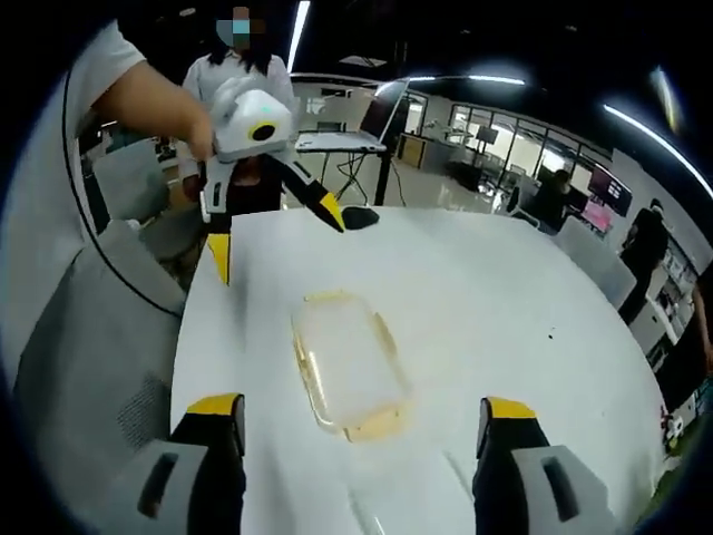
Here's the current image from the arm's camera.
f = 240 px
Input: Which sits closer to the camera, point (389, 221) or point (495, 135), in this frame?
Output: Point (389, 221)
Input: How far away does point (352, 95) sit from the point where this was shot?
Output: 4494mm
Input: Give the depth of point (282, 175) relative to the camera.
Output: 237mm
